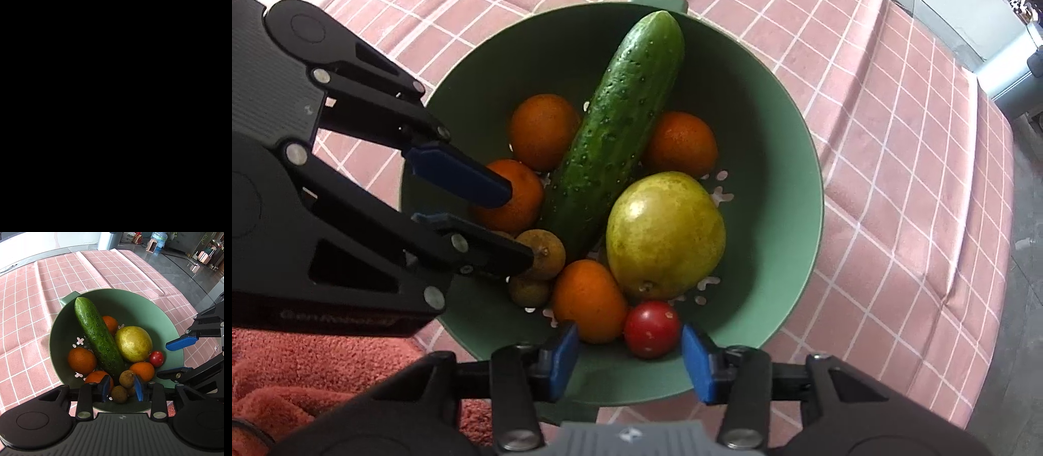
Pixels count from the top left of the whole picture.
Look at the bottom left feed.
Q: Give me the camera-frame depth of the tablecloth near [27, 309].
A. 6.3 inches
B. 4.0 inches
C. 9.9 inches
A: C
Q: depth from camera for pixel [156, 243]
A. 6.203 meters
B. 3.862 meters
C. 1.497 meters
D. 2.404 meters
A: C
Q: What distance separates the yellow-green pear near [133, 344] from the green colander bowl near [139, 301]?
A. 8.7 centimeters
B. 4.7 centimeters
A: A
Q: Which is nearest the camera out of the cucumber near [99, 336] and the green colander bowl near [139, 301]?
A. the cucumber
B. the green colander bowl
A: A
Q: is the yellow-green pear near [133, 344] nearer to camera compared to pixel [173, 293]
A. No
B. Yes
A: B
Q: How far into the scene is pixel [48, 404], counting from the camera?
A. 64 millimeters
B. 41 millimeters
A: A
